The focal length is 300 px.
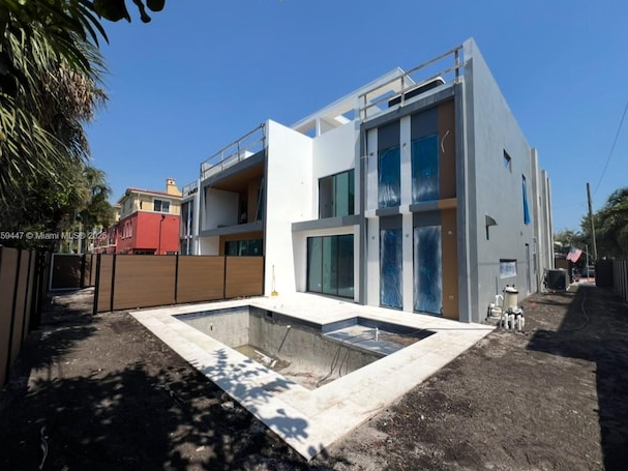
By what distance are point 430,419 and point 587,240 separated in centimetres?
5281

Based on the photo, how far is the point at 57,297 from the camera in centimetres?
1297

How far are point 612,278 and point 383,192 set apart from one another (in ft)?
61.8

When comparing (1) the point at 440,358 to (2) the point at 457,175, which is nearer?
(1) the point at 440,358

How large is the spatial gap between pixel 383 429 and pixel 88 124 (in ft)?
27.2

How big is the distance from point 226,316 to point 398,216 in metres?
7.08

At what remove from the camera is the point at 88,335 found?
7126 mm

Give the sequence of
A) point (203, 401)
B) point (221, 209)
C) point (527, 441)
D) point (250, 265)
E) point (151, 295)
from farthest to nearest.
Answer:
point (221, 209) → point (250, 265) → point (151, 295) → point (203, 401) → point (527, 441)

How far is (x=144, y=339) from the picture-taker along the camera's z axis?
22.6ft

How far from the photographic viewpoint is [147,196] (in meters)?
30.4

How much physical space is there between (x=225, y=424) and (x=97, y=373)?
9.84 feet

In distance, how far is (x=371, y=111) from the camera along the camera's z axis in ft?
50.1

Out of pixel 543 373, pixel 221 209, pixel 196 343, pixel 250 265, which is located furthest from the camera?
pixel 221 209

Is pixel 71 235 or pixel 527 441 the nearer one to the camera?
pixel 527 441

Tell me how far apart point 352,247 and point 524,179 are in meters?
10.9

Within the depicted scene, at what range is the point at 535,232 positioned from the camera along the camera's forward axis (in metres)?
18.4

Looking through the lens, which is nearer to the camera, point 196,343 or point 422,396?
point 422,396

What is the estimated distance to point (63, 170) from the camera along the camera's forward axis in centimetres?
565

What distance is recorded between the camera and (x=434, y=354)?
598 centimetres

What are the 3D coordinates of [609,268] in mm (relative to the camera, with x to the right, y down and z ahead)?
(19461, 2173, 19865)

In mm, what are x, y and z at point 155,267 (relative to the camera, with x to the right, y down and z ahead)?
(-5750, 1163, 10778)

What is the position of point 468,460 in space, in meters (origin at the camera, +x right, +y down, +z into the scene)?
(1.52, 2.21, 2.95)

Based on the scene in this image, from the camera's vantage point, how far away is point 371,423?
3.52 meters
